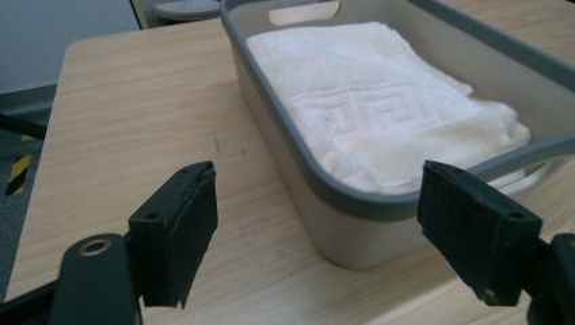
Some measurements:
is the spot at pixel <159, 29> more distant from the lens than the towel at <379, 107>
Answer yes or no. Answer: Yes
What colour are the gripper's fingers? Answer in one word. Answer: Black
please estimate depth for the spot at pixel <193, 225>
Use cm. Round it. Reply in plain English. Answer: The camera is separated from the spot at pixel <193, 225> by 8 centimeters.
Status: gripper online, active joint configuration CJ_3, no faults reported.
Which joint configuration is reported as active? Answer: The active joint configuration is CJ_3.
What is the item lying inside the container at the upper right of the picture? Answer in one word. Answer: Towel
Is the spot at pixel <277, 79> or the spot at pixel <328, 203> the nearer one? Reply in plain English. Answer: Comparing the spot at pixel <277, 79> with the spot at pixel <328, 203>, the nearer to the camera is the spot at pixel <328, 203>.
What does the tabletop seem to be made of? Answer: It seems to be made of light wood or a wood-look laminate.
